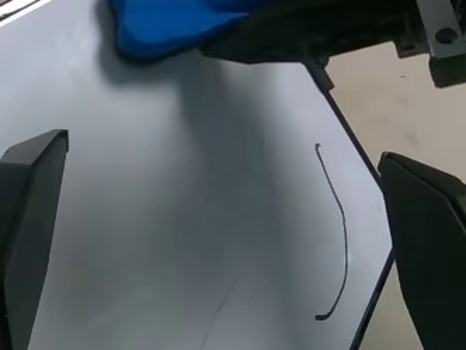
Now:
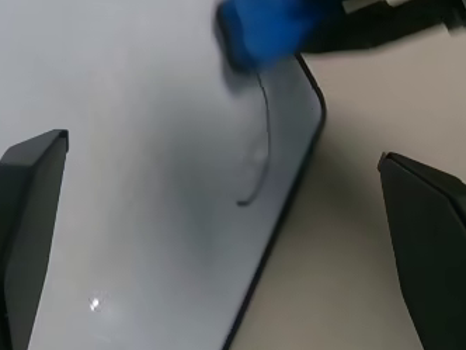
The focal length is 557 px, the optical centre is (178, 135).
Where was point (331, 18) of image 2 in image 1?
moved
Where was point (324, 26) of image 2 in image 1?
moved
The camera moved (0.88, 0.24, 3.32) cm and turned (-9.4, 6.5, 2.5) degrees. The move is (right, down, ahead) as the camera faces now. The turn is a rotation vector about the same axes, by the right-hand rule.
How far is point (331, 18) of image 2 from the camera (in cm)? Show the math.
In image 1: it moved, so can't triangulate
Depth by eye ≈ 26.6 cm
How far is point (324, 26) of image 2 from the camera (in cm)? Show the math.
In image 1: it moved, so can't triangulate
Depth by eye ≈ 26.7 cm
